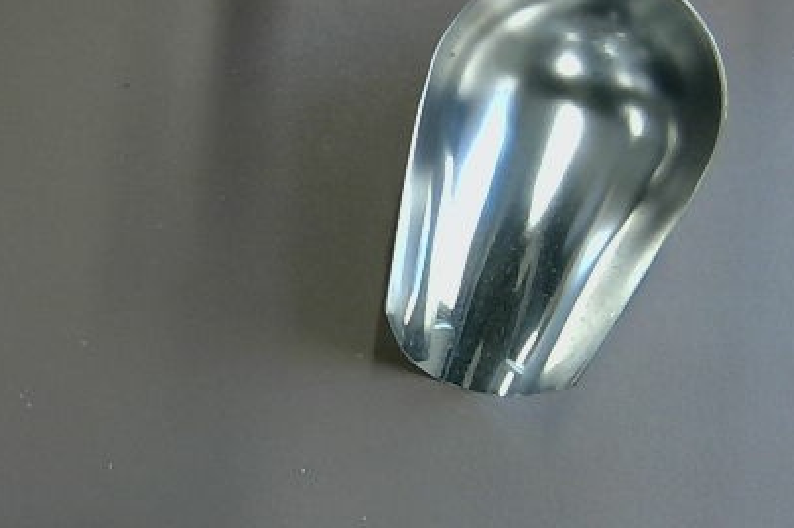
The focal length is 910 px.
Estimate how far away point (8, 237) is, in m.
0.329
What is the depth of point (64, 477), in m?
0.317
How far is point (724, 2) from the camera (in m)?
0.343
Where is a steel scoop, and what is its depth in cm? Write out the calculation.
Position in the image: (576, 95)
Edges: (441, 40), (718, 133)
Apparent span = √((718 − 441)² + (133 − 40)²) = 292 px
Real span ≈ 9.4 cm
Distance from the camera = focal length × real span ÷ apparent span = 910 × 9.4 ÷ 292 = 29.3 cm
